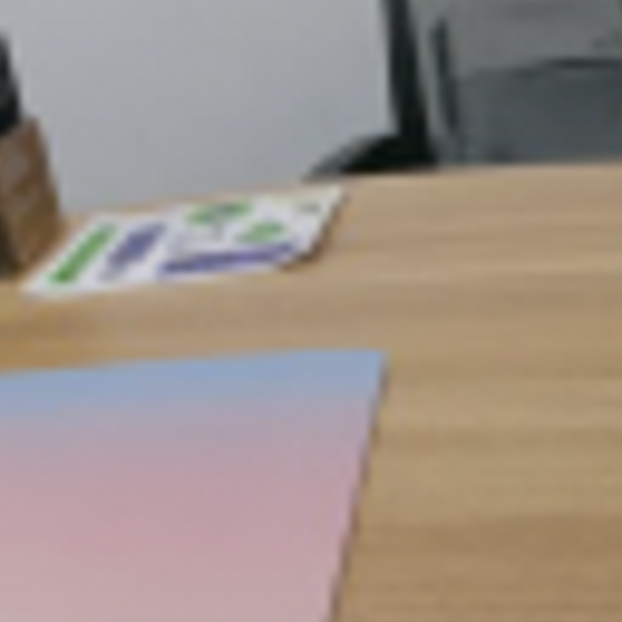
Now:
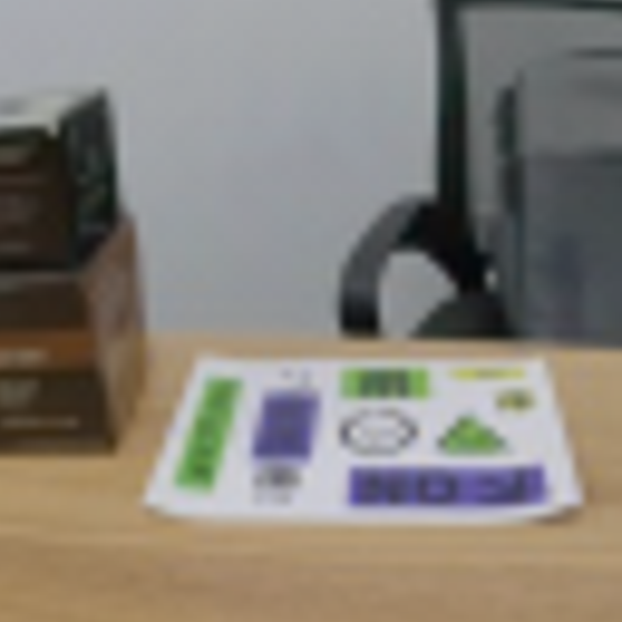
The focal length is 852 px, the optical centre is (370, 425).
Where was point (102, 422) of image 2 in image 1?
[6, 254]
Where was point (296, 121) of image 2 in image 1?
[296, 90]
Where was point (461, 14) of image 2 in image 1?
out of view
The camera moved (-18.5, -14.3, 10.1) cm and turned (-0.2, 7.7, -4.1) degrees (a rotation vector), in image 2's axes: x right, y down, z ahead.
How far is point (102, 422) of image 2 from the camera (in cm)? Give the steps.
In image 1: (6, 254)
Lens distortion: too large to triangulate
Estimated depth ≈ 41.8 cm
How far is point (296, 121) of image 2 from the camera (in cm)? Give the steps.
In image 1: (296, 90)
Lens distortion: too large to triangulate
Estimated depth ≈ 152.4 cm
